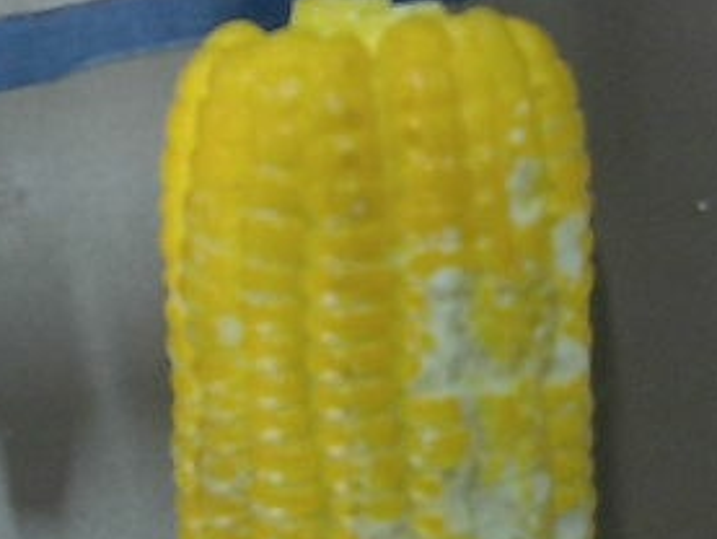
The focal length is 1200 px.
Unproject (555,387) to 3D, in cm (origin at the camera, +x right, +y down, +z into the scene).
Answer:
(2.1, 1.3, 13.4)

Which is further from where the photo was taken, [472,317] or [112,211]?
[112,211]

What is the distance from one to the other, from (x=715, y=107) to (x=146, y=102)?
0.080 metres

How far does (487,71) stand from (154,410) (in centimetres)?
7.4

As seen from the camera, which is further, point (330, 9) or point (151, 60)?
point (151, 60)

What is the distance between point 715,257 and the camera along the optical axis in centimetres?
17.7

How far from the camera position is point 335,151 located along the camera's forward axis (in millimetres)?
125

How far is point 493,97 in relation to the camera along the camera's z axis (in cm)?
12.7

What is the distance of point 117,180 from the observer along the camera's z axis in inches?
6.49

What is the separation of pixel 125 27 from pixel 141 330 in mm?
43

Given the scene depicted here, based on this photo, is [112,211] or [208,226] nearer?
[208,226]

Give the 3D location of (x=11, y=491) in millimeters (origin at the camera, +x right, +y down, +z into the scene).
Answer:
(-49, 32, 171)

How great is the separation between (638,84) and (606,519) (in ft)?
0.207

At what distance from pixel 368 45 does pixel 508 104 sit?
1.6cm

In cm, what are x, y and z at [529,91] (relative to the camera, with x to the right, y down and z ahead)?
(1.8, -1.9, 13.0)

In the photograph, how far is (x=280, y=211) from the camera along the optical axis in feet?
0.412

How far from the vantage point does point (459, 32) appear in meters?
0.129

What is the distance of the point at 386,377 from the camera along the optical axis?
0.126m

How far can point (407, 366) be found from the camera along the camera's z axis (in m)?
0.127

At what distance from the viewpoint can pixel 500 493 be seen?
0.432 ft

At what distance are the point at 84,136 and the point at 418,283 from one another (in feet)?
0.202
